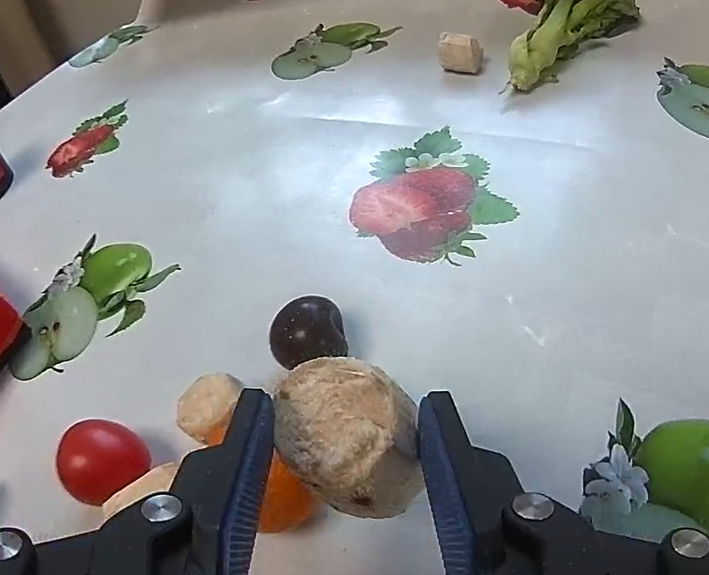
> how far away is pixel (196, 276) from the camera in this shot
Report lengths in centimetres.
The depth is 24.0cm.
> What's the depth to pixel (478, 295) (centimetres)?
Roughly 20.2cm.
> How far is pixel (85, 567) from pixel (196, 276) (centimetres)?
That's roughly 18.2cm.
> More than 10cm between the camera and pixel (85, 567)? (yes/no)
No.
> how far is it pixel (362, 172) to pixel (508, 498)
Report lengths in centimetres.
20.4cm or so.
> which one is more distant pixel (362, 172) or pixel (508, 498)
Pixel (362, 172) is more distant.
